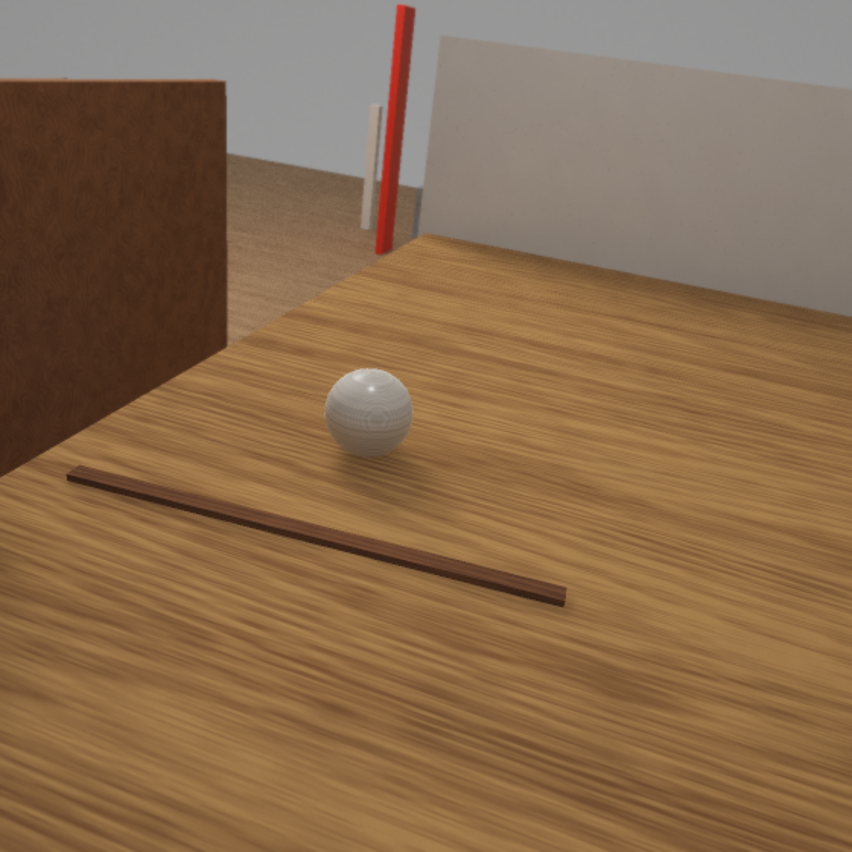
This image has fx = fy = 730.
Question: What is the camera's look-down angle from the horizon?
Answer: 27 degrees

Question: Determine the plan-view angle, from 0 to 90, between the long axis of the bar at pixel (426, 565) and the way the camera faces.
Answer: 80 degrees

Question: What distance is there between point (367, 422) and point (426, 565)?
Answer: 105 millimeters

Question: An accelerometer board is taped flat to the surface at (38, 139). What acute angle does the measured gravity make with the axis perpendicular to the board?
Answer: 90 degrees

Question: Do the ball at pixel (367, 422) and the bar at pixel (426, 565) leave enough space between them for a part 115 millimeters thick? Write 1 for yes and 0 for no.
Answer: 0

